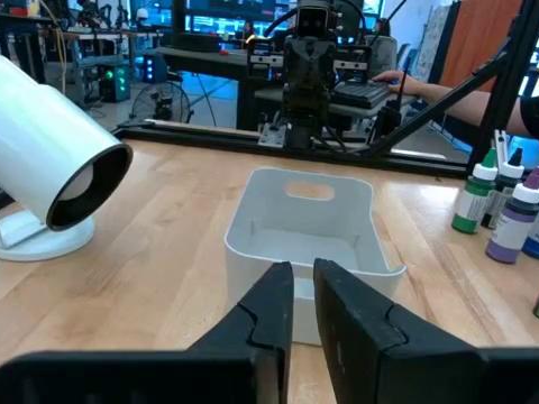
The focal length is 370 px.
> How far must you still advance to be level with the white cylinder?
0.218 metres
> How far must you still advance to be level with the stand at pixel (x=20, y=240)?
0.240 metres
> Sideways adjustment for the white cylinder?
left: 0.208 metres
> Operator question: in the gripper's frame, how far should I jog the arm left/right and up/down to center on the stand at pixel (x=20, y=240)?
left: 0.264 metres, down: 0.105 metres
